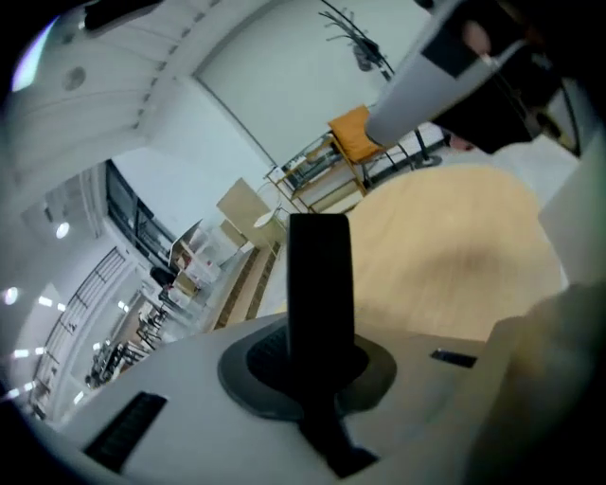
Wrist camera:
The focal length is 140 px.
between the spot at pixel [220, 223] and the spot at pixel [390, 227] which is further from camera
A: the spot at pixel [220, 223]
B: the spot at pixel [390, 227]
A
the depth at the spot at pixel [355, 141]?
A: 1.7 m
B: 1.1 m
B
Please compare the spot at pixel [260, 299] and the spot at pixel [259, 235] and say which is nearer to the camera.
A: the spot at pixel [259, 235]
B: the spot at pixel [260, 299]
B
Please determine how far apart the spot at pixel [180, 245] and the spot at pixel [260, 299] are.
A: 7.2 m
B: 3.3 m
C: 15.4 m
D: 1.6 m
D
